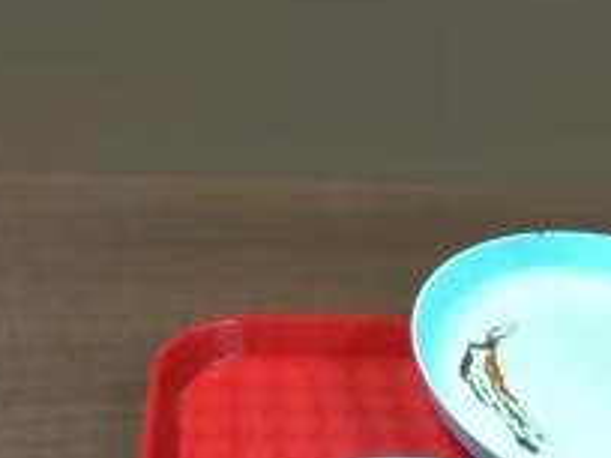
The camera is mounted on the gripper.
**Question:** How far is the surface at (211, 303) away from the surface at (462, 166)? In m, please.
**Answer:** About 0.234 metres.

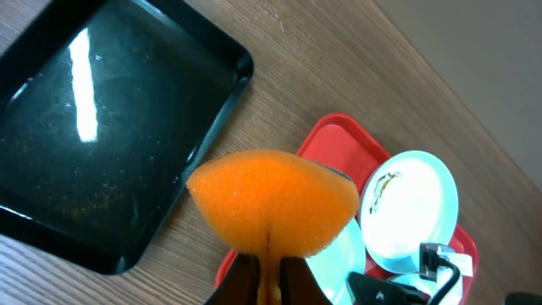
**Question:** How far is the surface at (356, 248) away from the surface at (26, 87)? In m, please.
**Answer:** About 0.424 metres.

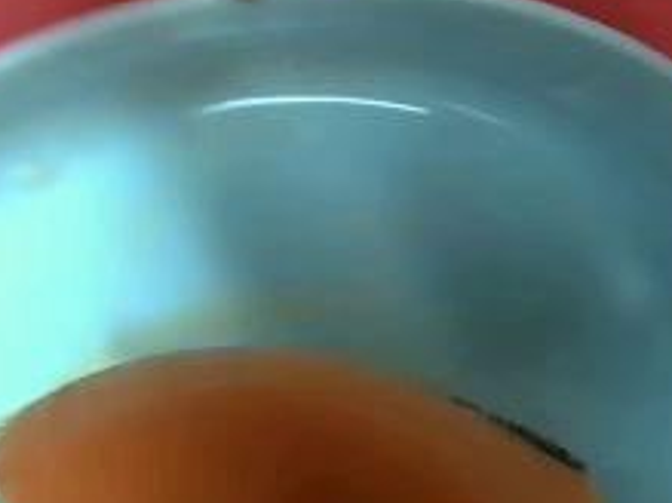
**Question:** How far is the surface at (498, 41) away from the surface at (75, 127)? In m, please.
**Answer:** About 0.052 metres.

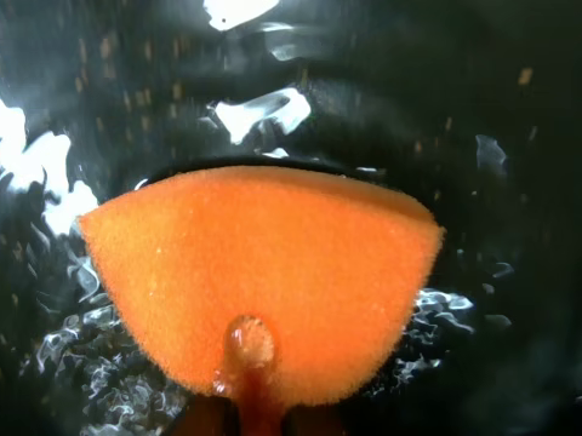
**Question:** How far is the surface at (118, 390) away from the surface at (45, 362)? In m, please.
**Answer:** About 0.030 metres.

